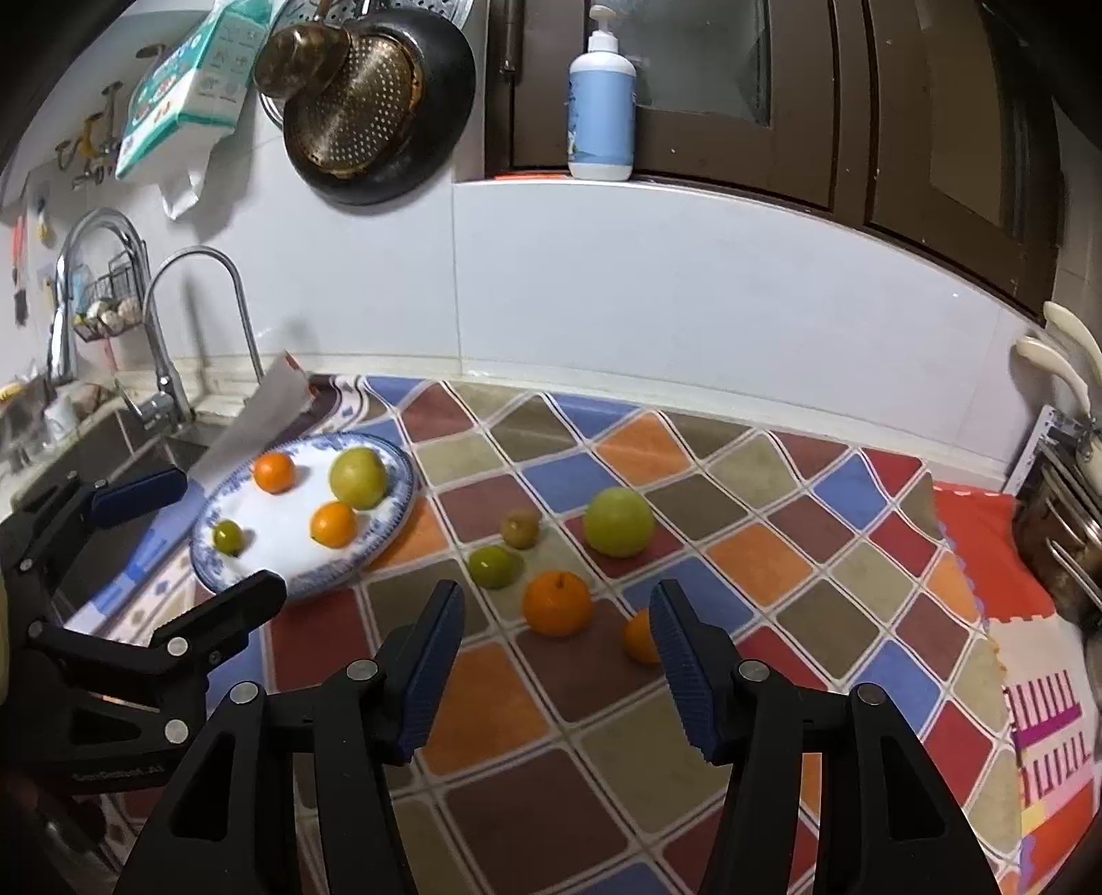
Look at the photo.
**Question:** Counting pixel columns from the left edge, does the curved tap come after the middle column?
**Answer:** No.

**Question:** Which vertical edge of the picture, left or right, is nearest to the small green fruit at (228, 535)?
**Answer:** Left.

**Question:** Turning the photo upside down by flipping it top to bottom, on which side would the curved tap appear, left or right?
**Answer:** Left.

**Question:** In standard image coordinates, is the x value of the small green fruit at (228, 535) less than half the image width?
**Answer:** Yes.

